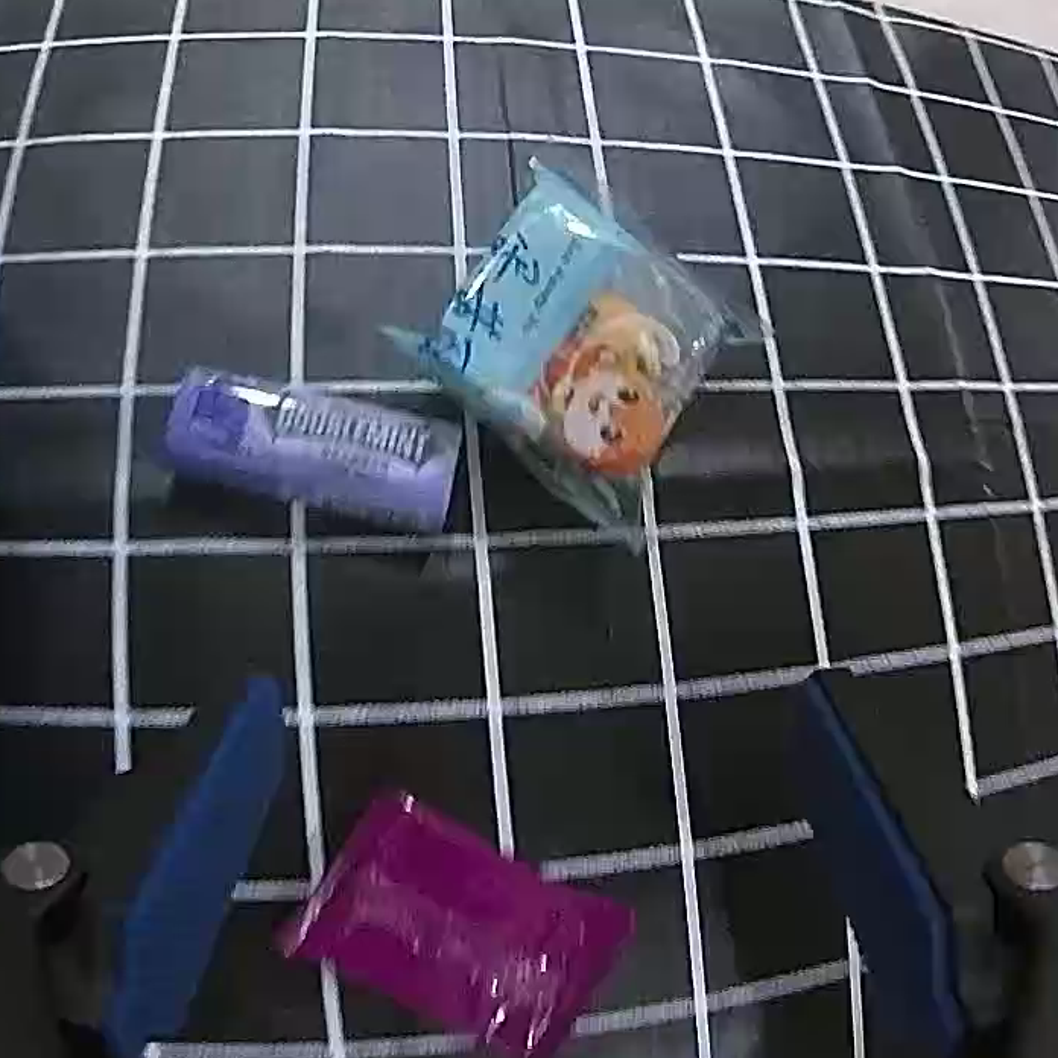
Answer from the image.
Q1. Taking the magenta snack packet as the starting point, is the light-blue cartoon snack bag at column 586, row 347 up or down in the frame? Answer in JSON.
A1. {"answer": "up"}

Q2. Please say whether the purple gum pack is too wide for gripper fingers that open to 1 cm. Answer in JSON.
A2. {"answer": true}

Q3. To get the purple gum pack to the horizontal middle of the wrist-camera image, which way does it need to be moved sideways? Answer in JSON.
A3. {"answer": "right"}

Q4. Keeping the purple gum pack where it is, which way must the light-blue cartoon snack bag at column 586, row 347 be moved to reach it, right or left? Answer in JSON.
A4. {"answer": "left"}

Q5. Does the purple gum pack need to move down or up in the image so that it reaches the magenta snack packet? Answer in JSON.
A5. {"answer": "down"}

